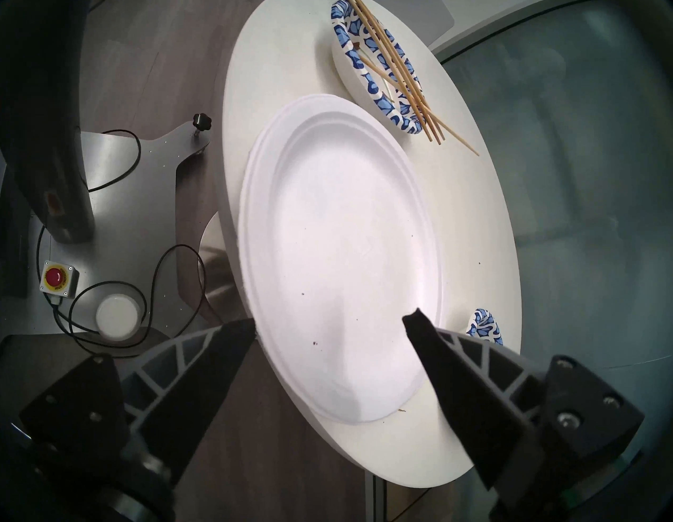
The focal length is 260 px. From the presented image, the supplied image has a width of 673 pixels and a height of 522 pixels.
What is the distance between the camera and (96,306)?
549mm

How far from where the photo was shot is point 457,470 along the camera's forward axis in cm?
31.8

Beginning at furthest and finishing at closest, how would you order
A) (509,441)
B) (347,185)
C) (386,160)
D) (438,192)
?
(438,192) > (386,160) > (347,185) > (509,441)

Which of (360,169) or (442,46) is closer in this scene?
(360,169)

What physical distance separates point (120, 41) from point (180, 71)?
285 millimetres

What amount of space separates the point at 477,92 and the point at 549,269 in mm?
773

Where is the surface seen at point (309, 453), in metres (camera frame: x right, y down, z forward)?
(-0.110, 0.794, 0.984)

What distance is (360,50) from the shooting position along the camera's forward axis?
319 millimetres

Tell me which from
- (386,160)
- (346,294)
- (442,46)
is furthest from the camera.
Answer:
(442,46)

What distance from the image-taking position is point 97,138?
585 mm

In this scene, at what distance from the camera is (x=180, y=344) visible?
8.0 cm

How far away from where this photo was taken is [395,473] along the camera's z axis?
0.231m

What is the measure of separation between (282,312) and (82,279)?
71.3cm

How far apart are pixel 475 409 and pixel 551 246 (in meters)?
0.962

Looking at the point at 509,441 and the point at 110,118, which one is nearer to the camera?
the point at 509,441

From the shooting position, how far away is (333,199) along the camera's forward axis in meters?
0.215

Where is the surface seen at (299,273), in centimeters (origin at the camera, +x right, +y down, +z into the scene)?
(-2.6, 0.9, 17.9)

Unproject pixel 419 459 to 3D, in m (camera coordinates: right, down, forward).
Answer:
(0.094, 0.223, 0.262)

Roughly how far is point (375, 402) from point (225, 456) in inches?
35.31

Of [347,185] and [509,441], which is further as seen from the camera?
[347,185]

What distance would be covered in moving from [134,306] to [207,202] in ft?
1.477

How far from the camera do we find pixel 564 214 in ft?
2.410

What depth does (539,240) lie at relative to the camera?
79.2cm
